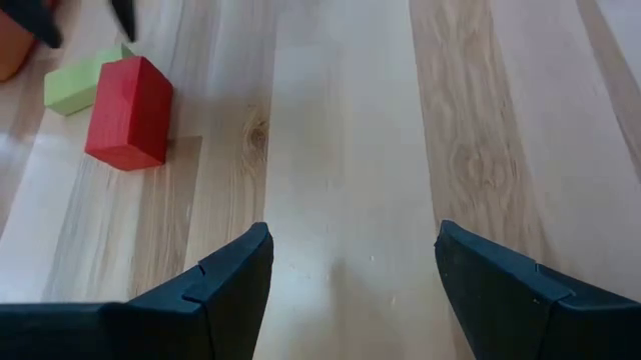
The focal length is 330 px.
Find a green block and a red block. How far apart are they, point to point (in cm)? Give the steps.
Green block: pixel (72, 80), depth ≈ 22.2 cm
Red block: pixel (132, 106), depth ≈ 18.1 cm
Gap in the image plane ≈ 7.2 cm
Depth gap = 22.2 - 18.1 = 4.1 cm
Total distance = √(gap in the image plane² + depth gap²) = √(7.2² + 4.1²) = 8.3 cm
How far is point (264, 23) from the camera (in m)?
0.23
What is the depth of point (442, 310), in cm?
14.5
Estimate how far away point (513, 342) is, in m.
0.07
